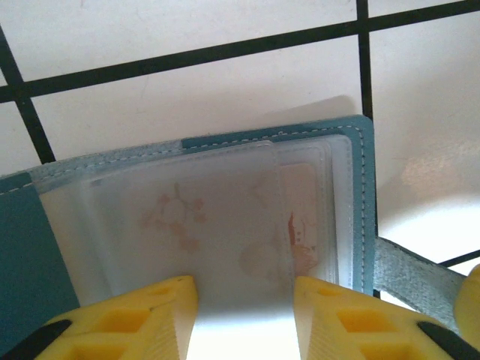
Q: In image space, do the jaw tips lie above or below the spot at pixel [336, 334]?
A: above
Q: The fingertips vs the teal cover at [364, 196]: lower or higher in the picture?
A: lower
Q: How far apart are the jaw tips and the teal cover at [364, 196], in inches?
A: 2.1 inches
